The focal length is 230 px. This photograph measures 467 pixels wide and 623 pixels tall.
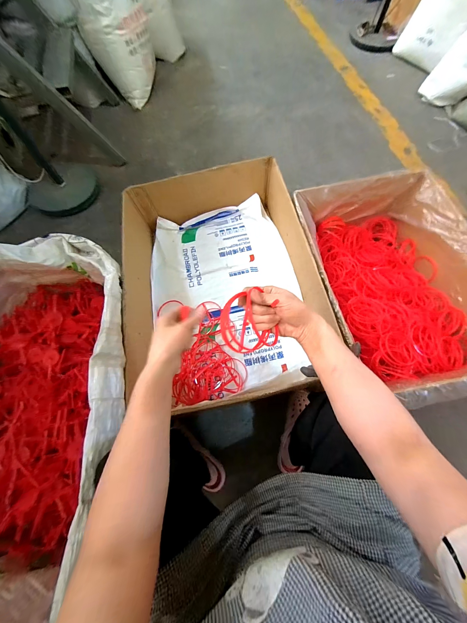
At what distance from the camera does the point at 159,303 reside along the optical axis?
0.720 m

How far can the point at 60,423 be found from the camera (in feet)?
1.871

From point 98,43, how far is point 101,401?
1627 mm

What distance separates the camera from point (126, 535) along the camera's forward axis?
0.257m

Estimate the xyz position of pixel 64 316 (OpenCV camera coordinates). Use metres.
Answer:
(-0.482, 0.015, 0.666)

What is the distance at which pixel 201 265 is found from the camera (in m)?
0.786

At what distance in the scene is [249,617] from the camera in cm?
23.2

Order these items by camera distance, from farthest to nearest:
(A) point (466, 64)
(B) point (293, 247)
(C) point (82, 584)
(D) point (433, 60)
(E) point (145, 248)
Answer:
1. (D) point (433, 60)
2. (A) point (466, 64)
3. (E) point (145, 248)
4. (B) point (293, 247)
5. (C) point (82, 584)

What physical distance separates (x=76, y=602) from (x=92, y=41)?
1.857 m

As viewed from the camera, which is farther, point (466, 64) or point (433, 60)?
point (433, 60)

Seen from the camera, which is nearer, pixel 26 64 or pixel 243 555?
pixel 243 555

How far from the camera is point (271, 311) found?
14.00 inches

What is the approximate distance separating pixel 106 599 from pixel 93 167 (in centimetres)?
136.6

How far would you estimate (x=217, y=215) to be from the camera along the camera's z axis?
2.747ft

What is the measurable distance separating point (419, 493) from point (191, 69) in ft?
6.543

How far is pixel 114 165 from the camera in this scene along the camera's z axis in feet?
3.620

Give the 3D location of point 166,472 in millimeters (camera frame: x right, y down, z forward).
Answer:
(-91, 218, 316)

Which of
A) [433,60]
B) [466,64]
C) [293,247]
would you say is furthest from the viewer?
[433,60]

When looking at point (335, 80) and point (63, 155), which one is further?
point (335, 80)

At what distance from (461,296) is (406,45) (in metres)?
1.746

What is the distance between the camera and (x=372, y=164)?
46.79 inches

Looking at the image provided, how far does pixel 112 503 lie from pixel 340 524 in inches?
13.19

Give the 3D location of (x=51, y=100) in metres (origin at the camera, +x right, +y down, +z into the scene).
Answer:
(-0.698, -0.809, 0.895)
